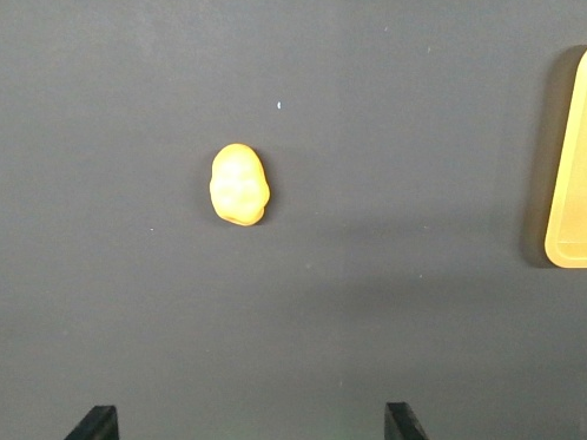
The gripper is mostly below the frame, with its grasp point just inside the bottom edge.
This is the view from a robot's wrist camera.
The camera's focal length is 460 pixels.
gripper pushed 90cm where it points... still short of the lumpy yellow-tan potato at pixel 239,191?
no
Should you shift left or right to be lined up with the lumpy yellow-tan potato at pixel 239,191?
left
